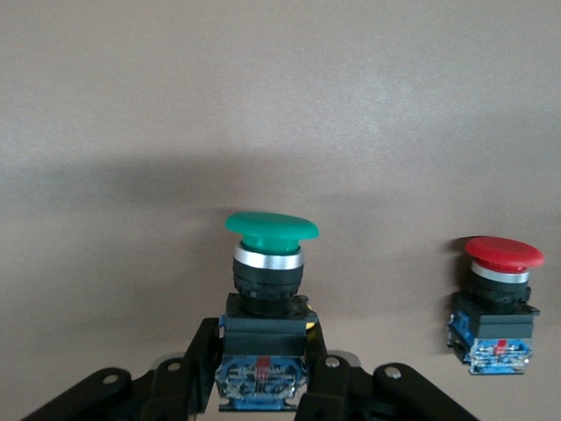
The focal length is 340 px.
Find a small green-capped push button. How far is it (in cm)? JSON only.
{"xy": [269, 232], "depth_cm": 12.7}
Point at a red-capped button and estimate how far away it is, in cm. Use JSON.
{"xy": [495, 253], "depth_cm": 18.7}
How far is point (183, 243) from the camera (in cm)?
20.2
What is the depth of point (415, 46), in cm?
18.8
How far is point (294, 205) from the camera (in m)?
0.20
